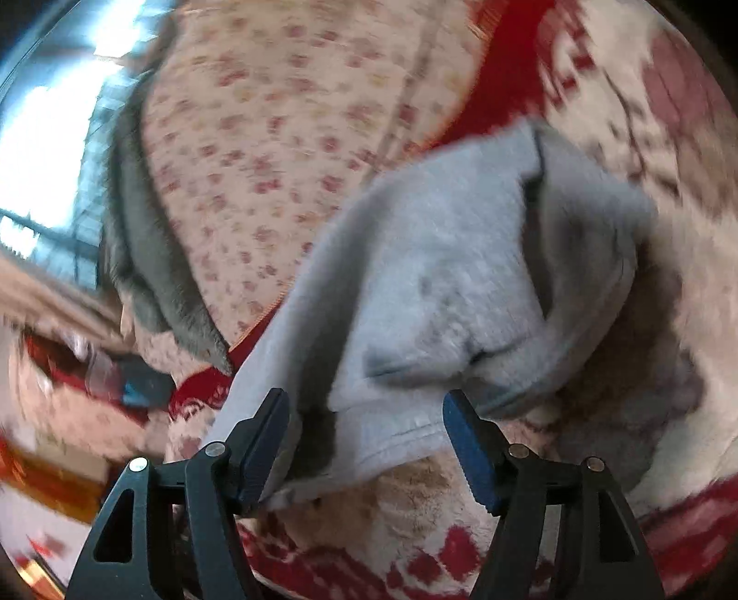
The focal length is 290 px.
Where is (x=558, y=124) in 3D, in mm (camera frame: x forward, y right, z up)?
(187, 181, 171)

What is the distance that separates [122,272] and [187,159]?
14.32 inches

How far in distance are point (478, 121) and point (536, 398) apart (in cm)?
31.4

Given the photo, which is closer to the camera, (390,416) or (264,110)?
(390,416)

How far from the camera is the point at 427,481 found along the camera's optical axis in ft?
0.50

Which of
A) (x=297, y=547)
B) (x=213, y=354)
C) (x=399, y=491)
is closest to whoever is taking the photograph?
(x=399, y=491)

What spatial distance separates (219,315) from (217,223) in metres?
0.22

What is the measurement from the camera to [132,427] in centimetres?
108.7

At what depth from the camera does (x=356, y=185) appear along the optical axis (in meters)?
0.38

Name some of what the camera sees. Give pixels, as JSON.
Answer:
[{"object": "pants", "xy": [462, 259]}]

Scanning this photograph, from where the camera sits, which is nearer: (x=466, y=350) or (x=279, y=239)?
(x=466, y=350)

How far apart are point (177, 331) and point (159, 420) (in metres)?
1.08

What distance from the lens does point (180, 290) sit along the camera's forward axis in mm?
552

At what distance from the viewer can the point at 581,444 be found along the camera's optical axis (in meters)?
0.10

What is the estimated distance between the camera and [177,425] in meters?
0.67

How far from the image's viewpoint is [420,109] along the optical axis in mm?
311

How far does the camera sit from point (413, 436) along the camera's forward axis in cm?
15.2

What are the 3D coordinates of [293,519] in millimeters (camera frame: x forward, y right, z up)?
(240, -84, -244)
